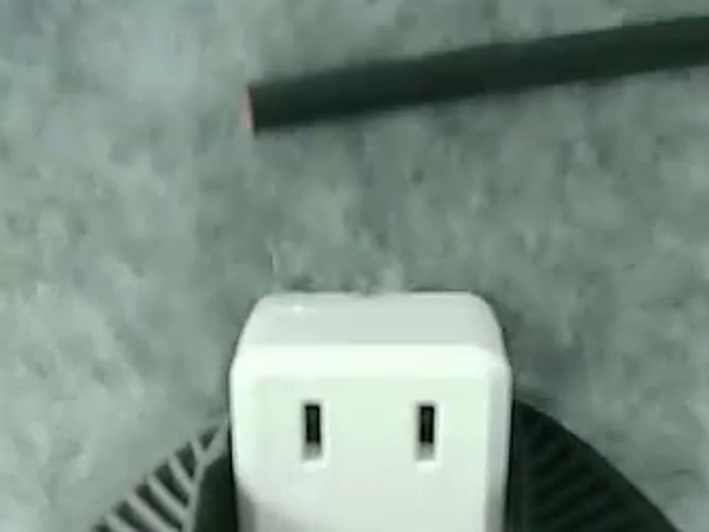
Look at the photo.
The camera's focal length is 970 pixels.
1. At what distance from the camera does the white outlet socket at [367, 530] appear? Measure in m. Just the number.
0.097
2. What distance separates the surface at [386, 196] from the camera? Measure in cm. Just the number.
10.2
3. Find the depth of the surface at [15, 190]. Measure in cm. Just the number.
10.0
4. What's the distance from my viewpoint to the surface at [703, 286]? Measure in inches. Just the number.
4.2
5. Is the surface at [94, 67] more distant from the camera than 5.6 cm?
yes
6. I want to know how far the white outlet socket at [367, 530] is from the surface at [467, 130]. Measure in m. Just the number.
0.042
